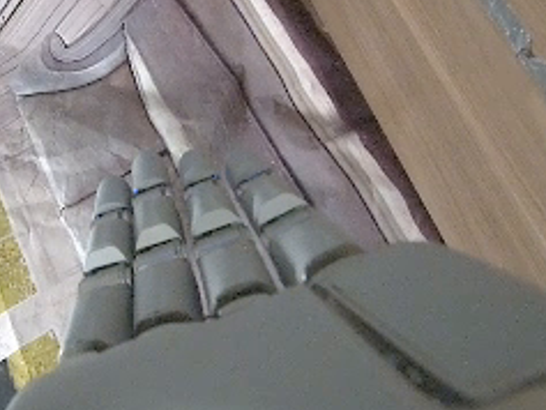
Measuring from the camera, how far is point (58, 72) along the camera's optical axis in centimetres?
67.5

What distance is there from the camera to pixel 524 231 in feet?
1.430

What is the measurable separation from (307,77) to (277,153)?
0.289 ft

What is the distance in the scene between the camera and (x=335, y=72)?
645mm

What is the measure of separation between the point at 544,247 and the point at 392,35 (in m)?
0.192

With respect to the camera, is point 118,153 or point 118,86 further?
point 118,86

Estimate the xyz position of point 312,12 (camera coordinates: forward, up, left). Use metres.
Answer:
(0.652, 0.209, -0.039)

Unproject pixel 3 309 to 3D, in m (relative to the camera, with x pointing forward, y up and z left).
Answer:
(0.530, -0.112, 0.304)

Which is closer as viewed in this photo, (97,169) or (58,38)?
(97,169)

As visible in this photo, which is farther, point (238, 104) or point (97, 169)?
point (238, 104)

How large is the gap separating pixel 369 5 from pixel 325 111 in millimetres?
149

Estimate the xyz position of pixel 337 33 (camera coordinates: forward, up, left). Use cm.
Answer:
(62.2, 17.5, -6.3)

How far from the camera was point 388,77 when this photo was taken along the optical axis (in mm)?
542

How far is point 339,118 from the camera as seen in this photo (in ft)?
2.099

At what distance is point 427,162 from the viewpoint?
0.543 metres

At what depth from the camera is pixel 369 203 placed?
619mm

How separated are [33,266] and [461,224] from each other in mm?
434

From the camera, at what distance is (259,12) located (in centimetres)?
64.7

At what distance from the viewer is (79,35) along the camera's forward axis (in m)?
0.667

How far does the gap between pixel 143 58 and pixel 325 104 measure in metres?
0.235

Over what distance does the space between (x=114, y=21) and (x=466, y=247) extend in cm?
47.0
